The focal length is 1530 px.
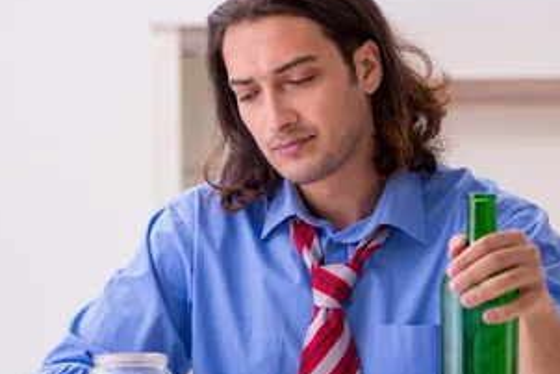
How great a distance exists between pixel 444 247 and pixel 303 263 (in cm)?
19

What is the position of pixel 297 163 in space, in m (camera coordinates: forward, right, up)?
(2.00, 0.02, 0.03)

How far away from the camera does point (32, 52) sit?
5.20 m

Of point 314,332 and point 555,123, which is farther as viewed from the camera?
point 555,123

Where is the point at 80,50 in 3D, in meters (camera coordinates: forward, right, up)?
(5.19, -0.67, 0.46)

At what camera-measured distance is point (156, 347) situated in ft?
6.78

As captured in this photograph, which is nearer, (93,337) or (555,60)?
(93,337)

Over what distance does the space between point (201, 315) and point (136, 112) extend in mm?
3135

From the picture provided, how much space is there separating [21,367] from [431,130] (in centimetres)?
319

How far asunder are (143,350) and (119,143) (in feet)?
10.3

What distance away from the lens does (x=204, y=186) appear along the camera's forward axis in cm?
218

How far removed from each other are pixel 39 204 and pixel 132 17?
2.31 ft

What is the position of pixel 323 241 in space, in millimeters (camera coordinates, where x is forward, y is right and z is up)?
(2069, 59, -74)

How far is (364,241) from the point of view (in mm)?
2017

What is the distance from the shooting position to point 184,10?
16.8 feet

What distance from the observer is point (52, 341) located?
16.9 ft

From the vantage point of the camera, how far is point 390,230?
6.67ft

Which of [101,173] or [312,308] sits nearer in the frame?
[312,308]

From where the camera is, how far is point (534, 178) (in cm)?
463

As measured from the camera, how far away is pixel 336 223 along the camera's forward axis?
6.89 ft

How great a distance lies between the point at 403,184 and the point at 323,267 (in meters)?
0.17
